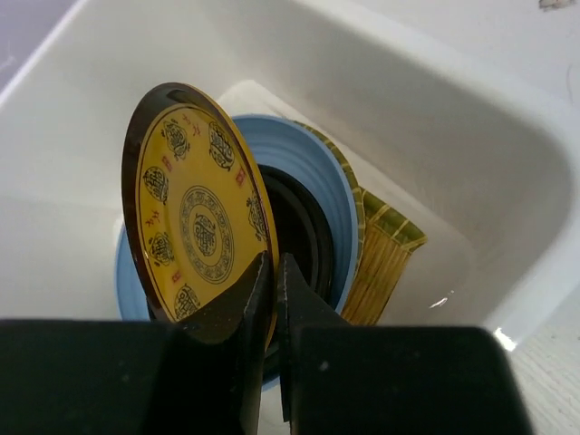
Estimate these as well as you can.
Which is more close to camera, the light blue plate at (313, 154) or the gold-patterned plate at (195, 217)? the gold-patterned plate
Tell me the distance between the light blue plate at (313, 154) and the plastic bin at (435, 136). About 8.5 cm apart.
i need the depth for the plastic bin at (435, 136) About 17.2 cm from the camera.
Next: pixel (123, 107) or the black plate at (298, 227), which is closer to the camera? Should be the black plate at (298, 227).
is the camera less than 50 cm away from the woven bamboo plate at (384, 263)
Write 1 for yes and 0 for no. 1
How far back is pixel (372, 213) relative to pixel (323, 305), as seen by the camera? Pixel (372, 213) is 14.7 cm farther back.
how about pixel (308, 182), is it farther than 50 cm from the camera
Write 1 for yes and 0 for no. 0
